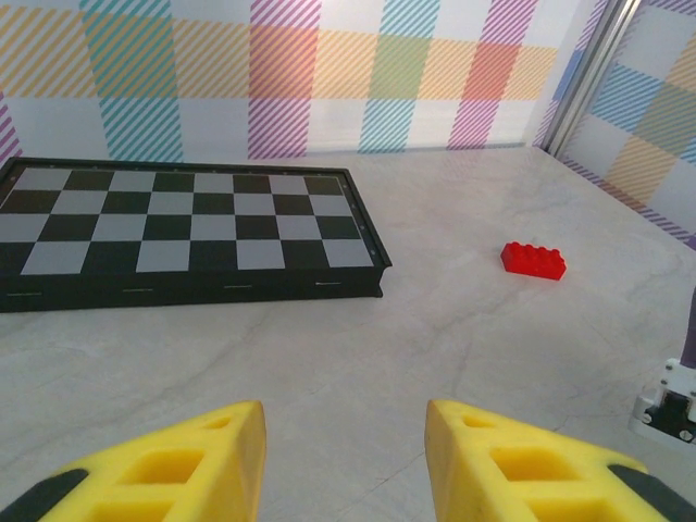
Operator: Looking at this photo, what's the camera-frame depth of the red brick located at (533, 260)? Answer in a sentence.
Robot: The camera sees the red brick located at (533, 260) at a depth of 47.8 centimeters.
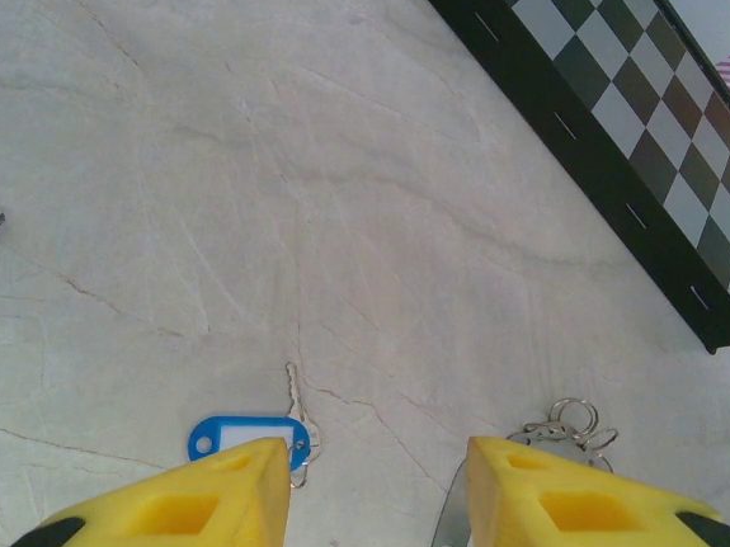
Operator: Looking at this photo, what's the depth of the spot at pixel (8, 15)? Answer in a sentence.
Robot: The camera sees the spot at pixel (8, 15) at a depth of 19.9 centimeters.
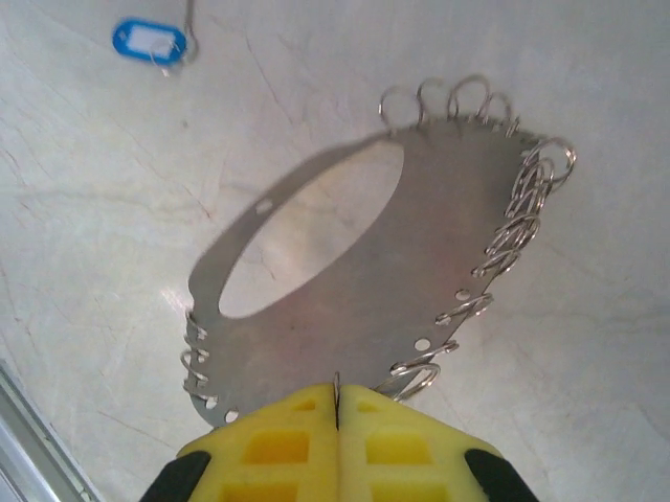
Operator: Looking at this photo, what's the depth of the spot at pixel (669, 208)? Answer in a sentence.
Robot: The camera sees the spot at pixel (669, 208) at a depth of 18.7 centimeters.
